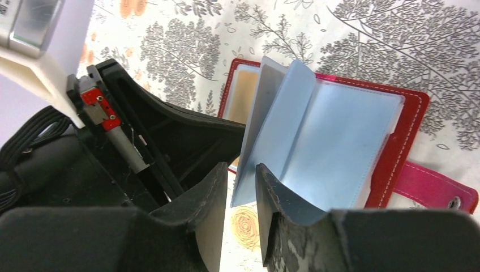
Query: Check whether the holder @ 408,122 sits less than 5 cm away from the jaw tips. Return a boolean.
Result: False
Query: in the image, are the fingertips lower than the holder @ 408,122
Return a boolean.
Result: True
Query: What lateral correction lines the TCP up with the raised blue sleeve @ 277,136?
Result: 2.4 cm to the right
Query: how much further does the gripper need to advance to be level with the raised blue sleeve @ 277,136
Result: Roughly 2.5 cm
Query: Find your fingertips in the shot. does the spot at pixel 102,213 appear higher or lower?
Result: Lower
